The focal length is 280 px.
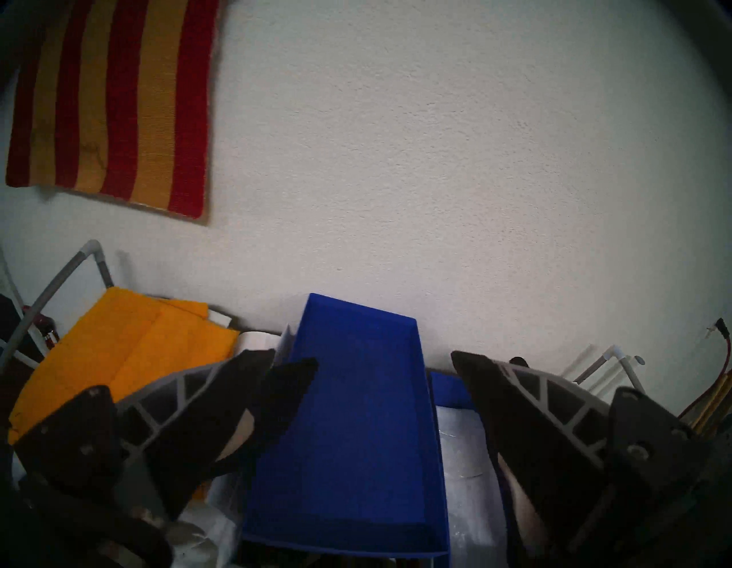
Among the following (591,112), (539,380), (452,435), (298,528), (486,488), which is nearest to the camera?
(539,380)

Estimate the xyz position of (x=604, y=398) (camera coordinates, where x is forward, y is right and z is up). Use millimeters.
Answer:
(552, 561, -272)

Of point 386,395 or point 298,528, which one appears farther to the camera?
point 386,395

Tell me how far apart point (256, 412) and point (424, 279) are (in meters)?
0.274

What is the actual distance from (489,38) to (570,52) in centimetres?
9.0

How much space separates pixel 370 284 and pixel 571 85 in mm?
337

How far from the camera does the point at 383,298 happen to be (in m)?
0.422

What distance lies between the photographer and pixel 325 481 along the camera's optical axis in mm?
247

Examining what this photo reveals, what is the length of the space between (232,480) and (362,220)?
303 millimetres

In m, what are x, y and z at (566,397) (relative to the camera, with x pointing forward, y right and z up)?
(0.068, 0.055, -0.031)

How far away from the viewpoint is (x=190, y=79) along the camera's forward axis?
233mm

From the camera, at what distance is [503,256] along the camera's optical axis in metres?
0.370

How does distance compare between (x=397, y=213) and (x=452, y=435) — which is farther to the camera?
(x=452, y=435)

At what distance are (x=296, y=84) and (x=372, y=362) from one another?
1.116 ft

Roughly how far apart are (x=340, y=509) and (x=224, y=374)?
23.5cm

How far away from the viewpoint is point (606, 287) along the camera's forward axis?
1.322 feet

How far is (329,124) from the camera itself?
0.275m

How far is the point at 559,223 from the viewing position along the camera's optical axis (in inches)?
13.24

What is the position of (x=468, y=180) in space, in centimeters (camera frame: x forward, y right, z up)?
(30.8, 11.9, 11.6)

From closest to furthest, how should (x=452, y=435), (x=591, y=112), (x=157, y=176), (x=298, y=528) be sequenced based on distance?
(x=298, y=528) < (x=591, y=112) < (x=157, y=176) < (x=452, y=435)

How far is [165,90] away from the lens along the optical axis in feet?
0.792

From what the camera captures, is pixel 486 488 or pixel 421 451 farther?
pixel 486 488

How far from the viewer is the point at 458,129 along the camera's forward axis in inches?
10.82
